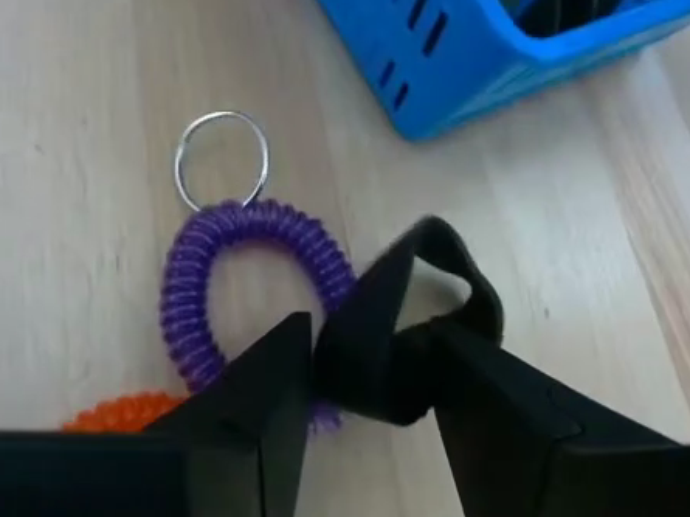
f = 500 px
The gripper backs away from the orange coil at <121, 415> by moving to the right.
If the purple coil at <323, 260> were picked up and set down at the orange coil at <121, 415>, it would have traveled across the image to the left.
Looking at the image, the orange coil at <121, 415> is positioned relative to the purple coil at <323, 260> in this vertical direction: down.
